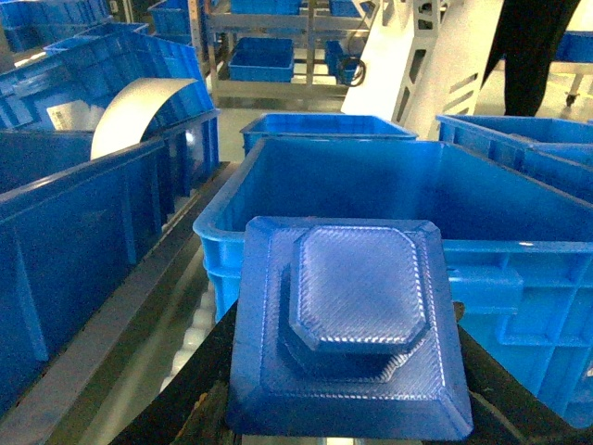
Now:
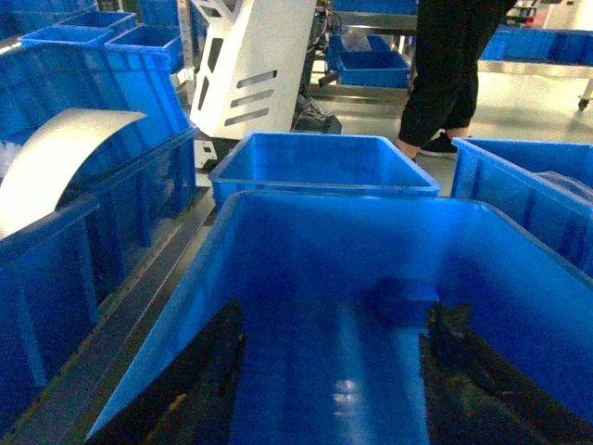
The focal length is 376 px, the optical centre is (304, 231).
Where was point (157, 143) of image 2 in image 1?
[193, 115]
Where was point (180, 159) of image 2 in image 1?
[208, 133]
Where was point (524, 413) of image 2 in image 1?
on the gripper
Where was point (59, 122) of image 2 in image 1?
[135, 86]
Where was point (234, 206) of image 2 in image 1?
[262, 145]
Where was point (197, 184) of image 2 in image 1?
[219, 158]
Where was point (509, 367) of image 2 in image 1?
on the gripper
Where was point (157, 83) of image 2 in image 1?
[190, 70]
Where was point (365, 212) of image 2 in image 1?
[360, 151]
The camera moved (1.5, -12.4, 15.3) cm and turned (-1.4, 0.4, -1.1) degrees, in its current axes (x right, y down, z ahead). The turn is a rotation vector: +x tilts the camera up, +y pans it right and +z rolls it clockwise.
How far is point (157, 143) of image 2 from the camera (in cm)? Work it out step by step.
In image 1: (193, 115)
Lens distortion: small
Without the rotation = (193, 115) rotated by (1.4, -0.4, 1.1) degrees = (192, 102)
Parallax in y = 102 - 143 = -41 px
Pixels from centre = 102 - 231 = -129 px
Depth = (focal length * move down - pixels from centre * move ahead) / parallax = (376 * (-12.4) - (-129) * 15.3) / (-41) = (-4662.4 - (-1973.7)) / (-41) = -2688.7 / (-41) = 65.6 cm
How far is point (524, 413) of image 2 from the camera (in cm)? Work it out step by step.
In image 1: it moves with the camera, so can't triangulate
Depth: about 6.5 cm
